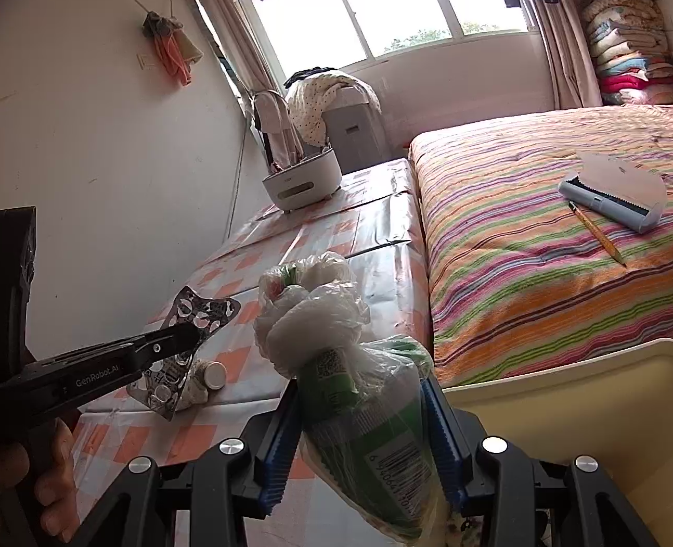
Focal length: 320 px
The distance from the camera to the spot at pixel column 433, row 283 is 0.39 metres.
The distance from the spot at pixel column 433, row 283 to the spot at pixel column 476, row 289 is 0.09 metres.
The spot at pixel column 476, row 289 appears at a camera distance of 0.30 metres.
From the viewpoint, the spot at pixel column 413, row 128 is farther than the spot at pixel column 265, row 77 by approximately 0.87 metres.
